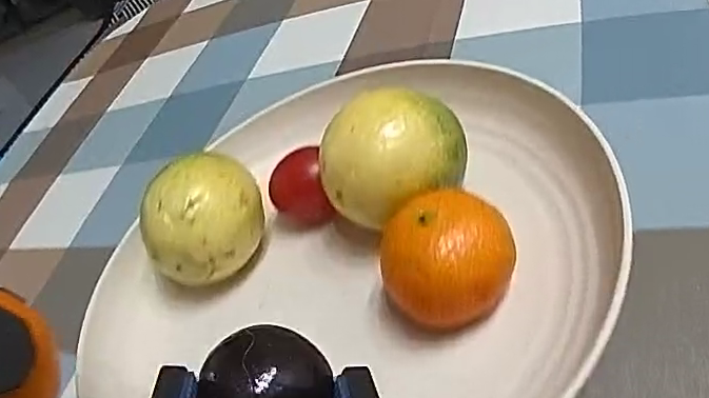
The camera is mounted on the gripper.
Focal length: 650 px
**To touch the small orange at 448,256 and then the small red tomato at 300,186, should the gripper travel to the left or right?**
left

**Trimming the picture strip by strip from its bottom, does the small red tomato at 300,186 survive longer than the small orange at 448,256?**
yes

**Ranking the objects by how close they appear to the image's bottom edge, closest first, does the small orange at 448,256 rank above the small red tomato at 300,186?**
yes

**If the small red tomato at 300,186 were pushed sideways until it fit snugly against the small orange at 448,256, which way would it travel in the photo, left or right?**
right

